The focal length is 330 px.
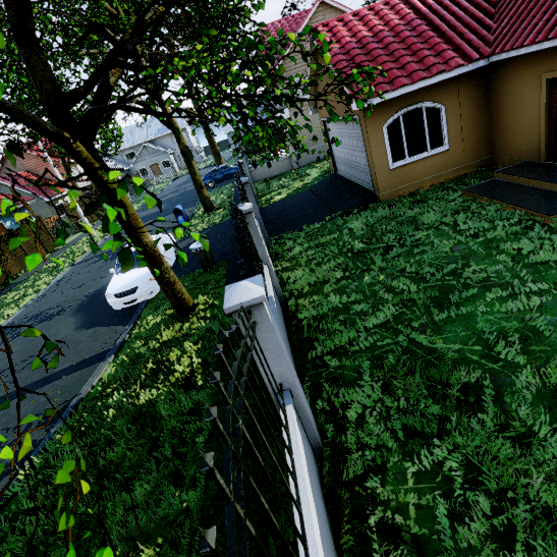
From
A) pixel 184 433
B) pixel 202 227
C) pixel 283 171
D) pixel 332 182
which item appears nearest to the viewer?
pixel 184 433

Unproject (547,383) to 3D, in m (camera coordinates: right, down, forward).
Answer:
(3.18, 1.23, 3.91)

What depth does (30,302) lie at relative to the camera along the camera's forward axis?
49.4 feet

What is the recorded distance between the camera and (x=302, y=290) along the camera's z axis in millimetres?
8074

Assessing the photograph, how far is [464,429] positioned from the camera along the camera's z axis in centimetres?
374

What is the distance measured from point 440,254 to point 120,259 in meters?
6.62

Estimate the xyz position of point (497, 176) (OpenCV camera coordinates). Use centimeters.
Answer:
(634, -297, 920)

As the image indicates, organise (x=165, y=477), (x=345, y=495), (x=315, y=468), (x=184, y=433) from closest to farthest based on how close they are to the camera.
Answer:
(x=345, y=495)
(x=315, y=468)
(x=165, y=477)
(x=184, y=433)

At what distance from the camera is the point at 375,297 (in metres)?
6.96

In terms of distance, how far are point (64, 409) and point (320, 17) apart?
2604 cm

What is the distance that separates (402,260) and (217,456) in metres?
5.67

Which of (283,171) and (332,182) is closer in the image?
(332,182)

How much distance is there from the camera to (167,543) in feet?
13.1

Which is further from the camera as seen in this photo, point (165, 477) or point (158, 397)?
point (158, 397)

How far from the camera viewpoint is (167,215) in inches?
922

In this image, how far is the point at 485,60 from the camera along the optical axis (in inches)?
347

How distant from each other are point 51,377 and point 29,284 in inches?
480

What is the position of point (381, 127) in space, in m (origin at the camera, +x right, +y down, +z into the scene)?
(3.19, -4.69, 9.79)

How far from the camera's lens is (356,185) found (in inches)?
491

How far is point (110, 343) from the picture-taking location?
9.11 m

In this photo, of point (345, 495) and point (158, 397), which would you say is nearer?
point (345, 495)

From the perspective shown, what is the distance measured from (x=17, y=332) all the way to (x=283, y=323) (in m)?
11.1

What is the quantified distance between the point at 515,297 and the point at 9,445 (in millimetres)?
9851
